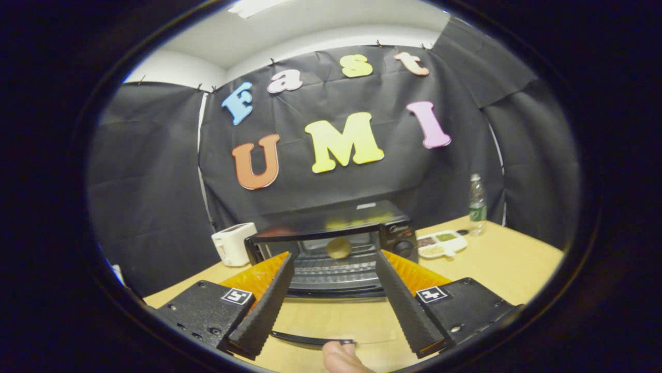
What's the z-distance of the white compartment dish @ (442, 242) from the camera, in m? 0.417 m
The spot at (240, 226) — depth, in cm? 76.4 cm
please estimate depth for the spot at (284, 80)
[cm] 80.9 cm
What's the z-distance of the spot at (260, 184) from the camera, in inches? 33.2 in
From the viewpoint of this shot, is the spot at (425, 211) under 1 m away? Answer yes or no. yes
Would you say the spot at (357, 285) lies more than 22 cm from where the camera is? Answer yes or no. yes
